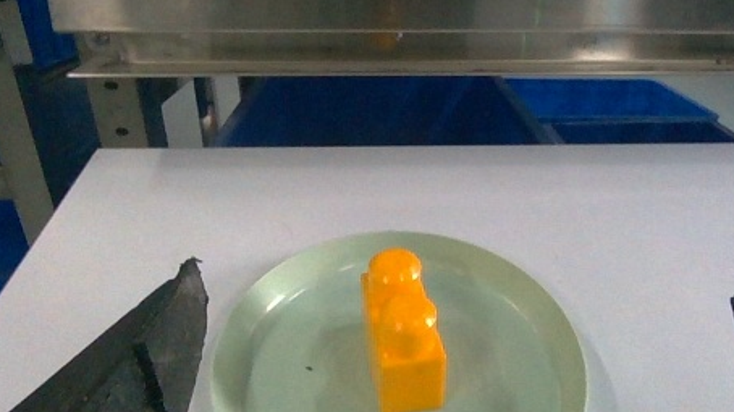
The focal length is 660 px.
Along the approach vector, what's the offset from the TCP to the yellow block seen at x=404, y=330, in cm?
I'd say 13.0 centimetres.

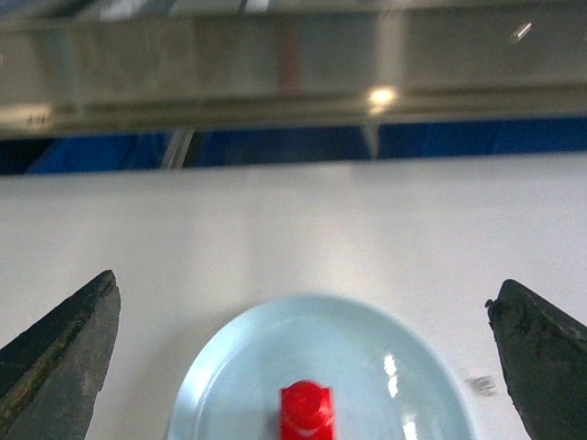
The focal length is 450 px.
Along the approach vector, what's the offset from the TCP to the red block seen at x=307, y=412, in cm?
I'd say 7.7 centimetres.

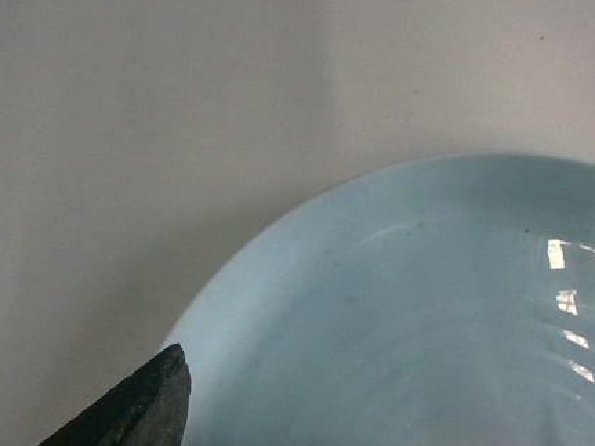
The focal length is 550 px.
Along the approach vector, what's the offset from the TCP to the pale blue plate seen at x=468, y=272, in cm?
I'd say 5.4 centimetres.

